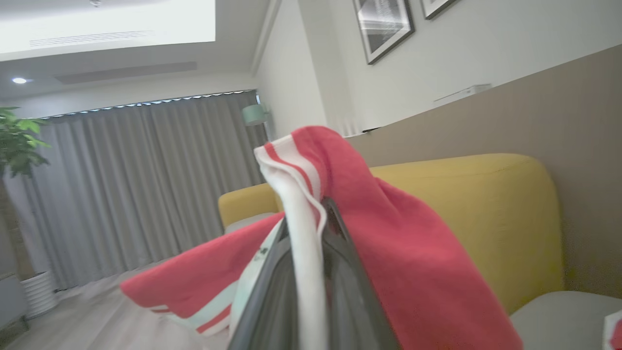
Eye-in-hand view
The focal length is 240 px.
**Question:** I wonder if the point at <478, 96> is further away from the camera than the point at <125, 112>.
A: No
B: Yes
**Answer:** A

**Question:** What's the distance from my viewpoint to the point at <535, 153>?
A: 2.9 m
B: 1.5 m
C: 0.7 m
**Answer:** C

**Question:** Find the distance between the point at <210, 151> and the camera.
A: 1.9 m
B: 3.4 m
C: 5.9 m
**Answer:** B

